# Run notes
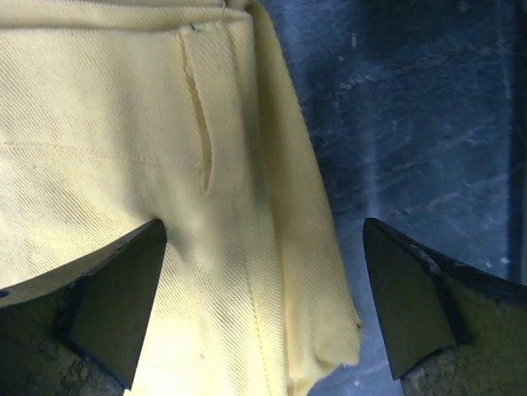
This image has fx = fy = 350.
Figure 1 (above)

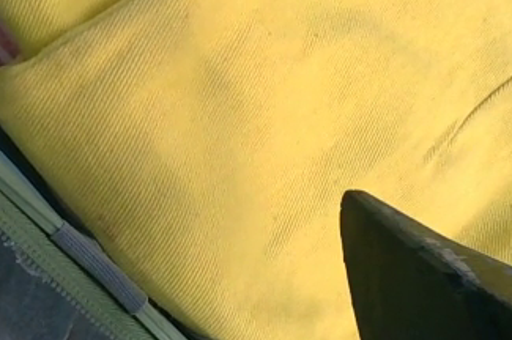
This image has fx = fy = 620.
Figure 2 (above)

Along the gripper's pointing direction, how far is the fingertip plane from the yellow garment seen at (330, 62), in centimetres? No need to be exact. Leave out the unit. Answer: 8
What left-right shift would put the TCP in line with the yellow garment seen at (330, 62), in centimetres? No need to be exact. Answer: right: 6
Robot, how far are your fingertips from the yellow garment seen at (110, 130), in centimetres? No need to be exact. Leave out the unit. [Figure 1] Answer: 7
